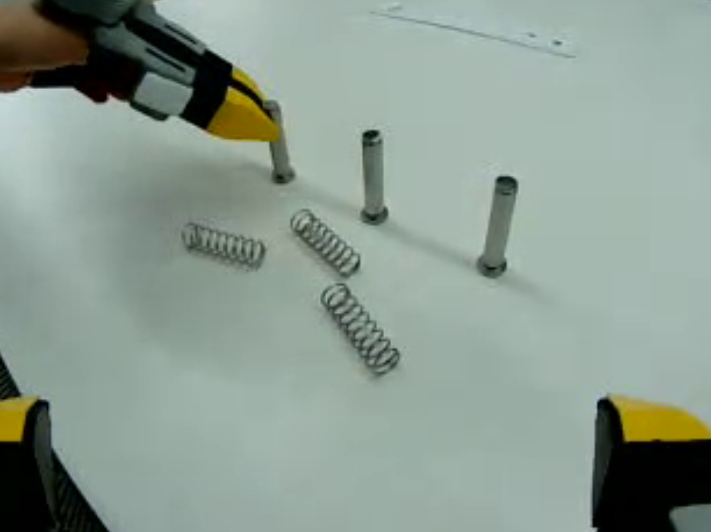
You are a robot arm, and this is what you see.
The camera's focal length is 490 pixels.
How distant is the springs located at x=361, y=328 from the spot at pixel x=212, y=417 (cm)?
approximately 8.3 cm
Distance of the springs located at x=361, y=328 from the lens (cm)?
approximately 24.0 cm
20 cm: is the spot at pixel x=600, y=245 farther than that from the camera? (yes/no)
yes
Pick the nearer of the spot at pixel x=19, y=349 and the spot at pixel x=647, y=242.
the spot at pixel x=19, y=349
